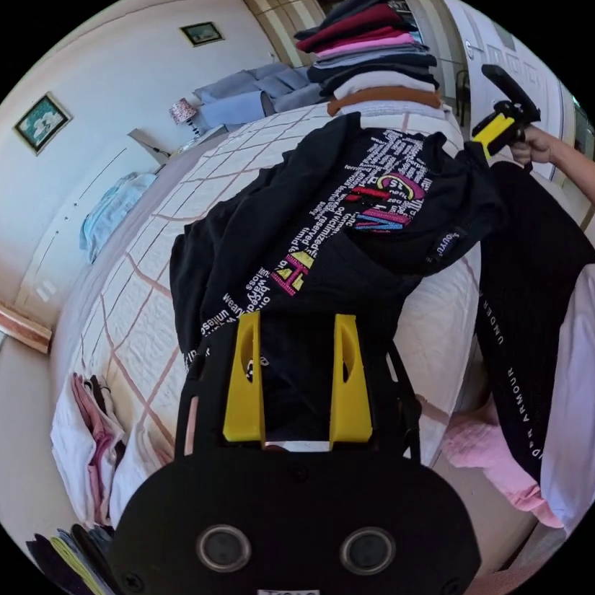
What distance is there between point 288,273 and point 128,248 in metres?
0.805

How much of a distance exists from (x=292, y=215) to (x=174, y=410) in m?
0.322

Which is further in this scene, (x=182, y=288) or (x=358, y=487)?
(x=182, y=288)

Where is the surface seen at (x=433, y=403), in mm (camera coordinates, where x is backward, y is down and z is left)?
(-147, 95, -129)

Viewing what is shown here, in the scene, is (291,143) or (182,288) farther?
(291,143)

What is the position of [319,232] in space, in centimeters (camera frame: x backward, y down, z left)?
(-26.0, -8.6, -3.0)

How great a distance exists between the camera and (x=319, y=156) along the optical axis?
31.3 centimetres

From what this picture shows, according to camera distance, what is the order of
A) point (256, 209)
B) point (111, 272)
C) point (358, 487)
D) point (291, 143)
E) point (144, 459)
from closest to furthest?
point (358, 487)
point (144, 459)
point (256, 209)
point (291, 143)
point (111, 272)

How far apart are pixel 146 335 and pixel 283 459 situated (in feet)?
1.302

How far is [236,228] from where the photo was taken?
0.262 m

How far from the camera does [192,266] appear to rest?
30.2 centimetres

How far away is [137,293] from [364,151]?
60.4 centimetres

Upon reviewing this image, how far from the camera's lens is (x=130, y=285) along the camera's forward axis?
17.96 inches

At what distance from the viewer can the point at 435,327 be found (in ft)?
0.579

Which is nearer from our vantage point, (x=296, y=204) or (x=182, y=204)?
(x=296, y=204)

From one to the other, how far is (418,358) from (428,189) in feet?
0.832

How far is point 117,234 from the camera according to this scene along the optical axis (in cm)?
96.0

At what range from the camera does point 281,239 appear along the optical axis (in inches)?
10.78

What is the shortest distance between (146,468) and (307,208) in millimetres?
404

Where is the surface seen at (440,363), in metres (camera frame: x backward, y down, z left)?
(-0.161, 0.060, -0.139)

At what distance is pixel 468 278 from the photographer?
0.627 ft

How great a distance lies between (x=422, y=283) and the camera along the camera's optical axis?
0.645ft

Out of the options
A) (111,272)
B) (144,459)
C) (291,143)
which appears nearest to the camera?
(144,459)
